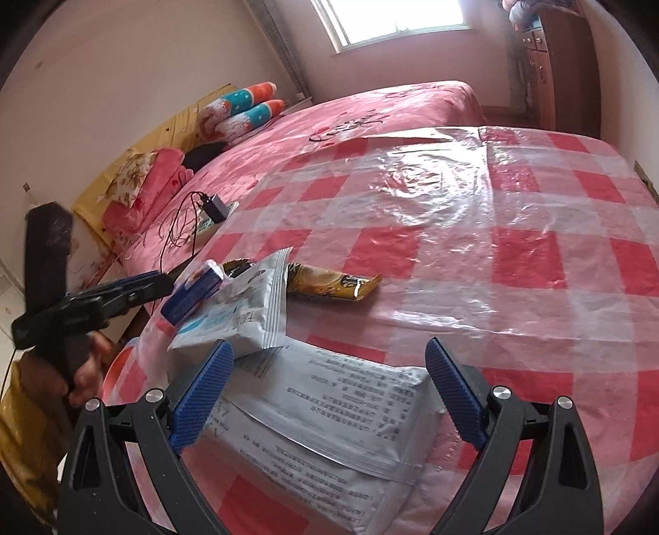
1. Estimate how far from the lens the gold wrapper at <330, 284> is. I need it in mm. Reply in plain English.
From the lens, the gold wrapper at <330, 284> is about 177 millimeters away.
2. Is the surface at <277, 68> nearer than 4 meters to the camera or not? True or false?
true
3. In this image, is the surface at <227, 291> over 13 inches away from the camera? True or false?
false
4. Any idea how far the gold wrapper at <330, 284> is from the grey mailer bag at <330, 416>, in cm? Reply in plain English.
The estimated distance from the grey mailer bag at <330, 416> to the gold wrapper at <330, 284> is 9.2 centimeters.
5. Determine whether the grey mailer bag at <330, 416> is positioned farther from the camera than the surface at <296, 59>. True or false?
false
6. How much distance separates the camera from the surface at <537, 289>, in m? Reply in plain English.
Looking through the camera, the surface at <537, 289> is about 0.121 meters away.
